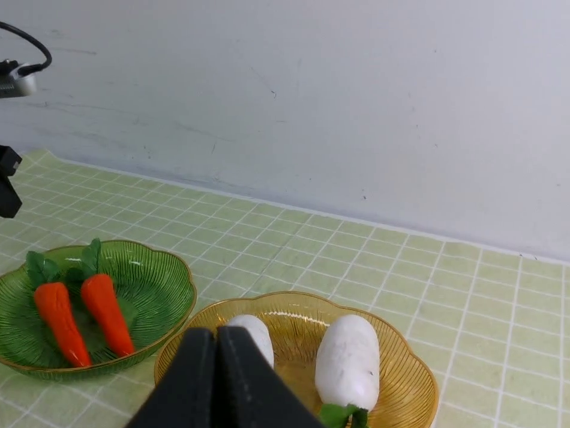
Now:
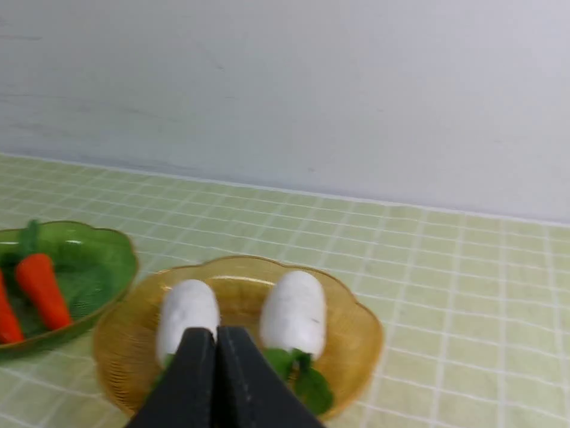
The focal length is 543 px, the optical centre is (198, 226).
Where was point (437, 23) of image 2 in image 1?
[508, 69]
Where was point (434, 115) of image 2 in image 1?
[498, 157]
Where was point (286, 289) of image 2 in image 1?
[341, 335]
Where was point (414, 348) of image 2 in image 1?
[465, 402]
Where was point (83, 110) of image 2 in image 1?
[144, 124]
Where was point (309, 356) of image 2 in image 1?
[364, 412]
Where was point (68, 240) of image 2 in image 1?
[128, 261]
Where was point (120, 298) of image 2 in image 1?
[181, 328]
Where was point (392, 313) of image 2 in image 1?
[444, 361]
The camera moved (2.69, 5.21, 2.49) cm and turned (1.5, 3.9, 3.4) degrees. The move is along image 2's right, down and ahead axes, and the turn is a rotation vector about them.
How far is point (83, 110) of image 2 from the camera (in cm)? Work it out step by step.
Match in image 1: (144, 124)
Lens distortion: small
With the camera's turn undone = (144, 124) rotated by (-1.5, -3.9, -3.4) degrees = (101, 142)
Disparity in y = 142 - 110 = 32 px
Pixels from centre = 142 - 226 = -84 px
Depth = (focal length * move down - pixels from centre * move ahead) / disparity = (543 * 5.21 - (-84) * 2.49) / 32 = (2829.03 - (-209.16)) / 32 = 3038.19 / 32 = 94.9 cm
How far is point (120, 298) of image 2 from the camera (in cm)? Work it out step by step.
Match in image 1: (181, 328)
Lens distortion: small
With the camera's turn undone = (181, 328) rotated by (-1.5, -3.9, -3.4) degrees = (150, 345)
Disparity in y = 345 - 298 = 47 px
Pixels from centre = 345 - 226 = 119 px
Depth = (focal length * move down - pixels from centre * move ahead) / disparity = (543 * 5.21 - 119 * 2.49) / 47 = (2829.03 - 296.31) / 47 = 2532.72 / 47 = 53.9 cm
